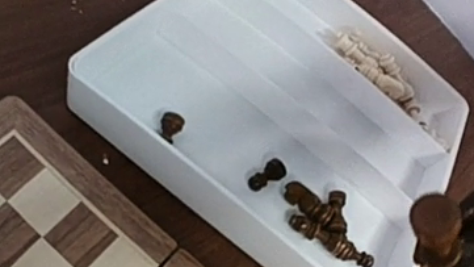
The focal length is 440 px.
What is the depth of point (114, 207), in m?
0.25
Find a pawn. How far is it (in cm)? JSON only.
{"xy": [276, 170], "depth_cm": 30.8}
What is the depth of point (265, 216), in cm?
30.4
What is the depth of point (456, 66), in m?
0.50
